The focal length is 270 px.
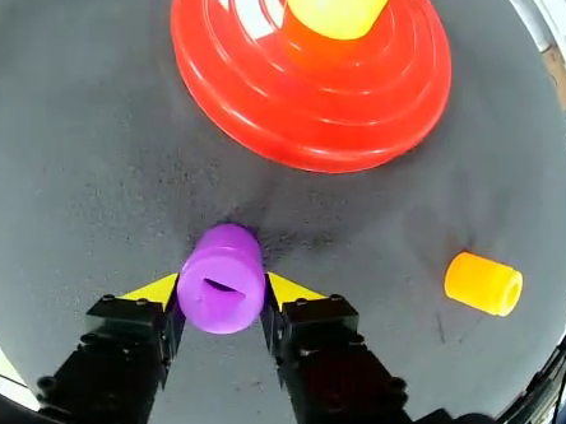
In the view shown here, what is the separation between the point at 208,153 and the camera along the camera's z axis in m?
0.128

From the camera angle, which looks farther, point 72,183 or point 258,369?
point 258,369

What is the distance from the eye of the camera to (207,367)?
138 mm

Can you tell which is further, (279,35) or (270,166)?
(270,166)

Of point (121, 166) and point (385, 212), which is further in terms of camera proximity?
point (385, 212)

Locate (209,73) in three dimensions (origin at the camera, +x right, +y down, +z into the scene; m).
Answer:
(-0.030, -0.060, 0.102)

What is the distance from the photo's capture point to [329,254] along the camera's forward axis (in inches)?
5.54

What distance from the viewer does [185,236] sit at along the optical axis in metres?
0.130

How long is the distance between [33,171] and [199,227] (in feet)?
0.385

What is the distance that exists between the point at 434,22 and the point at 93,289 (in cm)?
26.2

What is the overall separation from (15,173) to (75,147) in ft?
0.195

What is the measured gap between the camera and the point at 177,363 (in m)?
0.136

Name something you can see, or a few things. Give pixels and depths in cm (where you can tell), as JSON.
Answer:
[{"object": "orange cylinder", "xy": [485, 282]}, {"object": "purple cylinder", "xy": [221, 279], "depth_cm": 8.5}]

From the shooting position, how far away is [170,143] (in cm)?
12.5

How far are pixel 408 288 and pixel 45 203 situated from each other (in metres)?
0.229

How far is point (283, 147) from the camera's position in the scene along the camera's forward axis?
0.370ft

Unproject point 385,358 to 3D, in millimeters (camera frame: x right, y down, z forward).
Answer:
(73, 99, 153)

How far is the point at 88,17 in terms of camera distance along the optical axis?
10.8cm
